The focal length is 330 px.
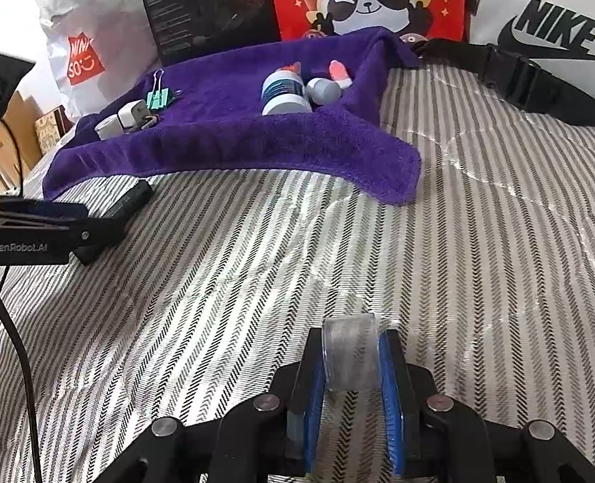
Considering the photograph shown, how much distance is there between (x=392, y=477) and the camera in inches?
3.46

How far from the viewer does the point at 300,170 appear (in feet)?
0.694

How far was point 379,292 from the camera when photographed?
0.140 metres

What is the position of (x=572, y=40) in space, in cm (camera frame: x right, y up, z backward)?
(23.7, 19.1, -18.2)

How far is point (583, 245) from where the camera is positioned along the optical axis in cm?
12.6

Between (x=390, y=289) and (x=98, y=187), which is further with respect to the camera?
(x=98, y=187)

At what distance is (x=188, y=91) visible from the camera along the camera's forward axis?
1.280 ft

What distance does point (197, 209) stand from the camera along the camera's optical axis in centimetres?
21.4

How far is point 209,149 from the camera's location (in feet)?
0.738

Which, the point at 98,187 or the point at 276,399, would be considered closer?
the point at 276,399

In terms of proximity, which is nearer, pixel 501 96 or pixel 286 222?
pixel 286 222

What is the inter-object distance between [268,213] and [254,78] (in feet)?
0.788

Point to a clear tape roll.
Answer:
(350, 352)

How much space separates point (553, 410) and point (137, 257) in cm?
23.2

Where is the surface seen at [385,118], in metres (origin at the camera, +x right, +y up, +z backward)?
(0.066, 0.098, -0.244)

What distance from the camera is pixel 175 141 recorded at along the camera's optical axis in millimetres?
228

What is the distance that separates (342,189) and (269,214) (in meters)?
0.045

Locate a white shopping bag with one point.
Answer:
(76, 33)

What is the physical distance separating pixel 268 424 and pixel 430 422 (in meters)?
0.040
